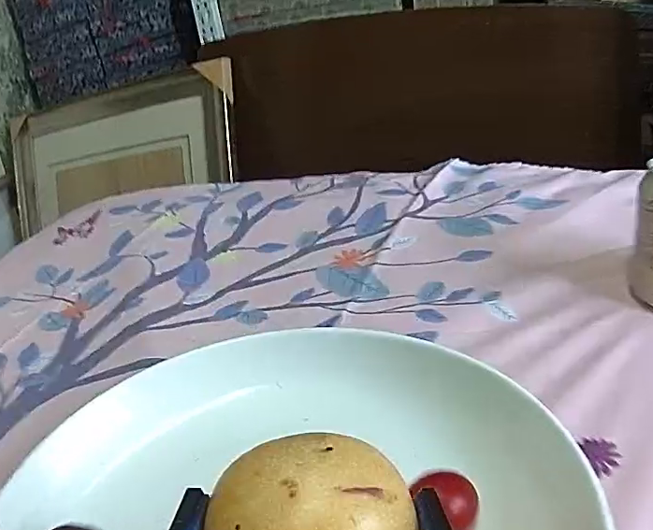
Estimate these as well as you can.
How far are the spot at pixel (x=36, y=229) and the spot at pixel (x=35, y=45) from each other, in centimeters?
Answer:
approx. 53.3 cm
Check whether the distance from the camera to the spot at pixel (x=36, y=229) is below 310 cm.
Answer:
yes
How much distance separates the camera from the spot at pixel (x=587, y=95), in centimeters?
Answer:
approx. 98.3 cm
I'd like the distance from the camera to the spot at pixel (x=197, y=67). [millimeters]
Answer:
approx. 1166 mm
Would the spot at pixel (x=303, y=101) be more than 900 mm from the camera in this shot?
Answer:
yes
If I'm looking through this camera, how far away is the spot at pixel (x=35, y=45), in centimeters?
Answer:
approx. 138.9 cm
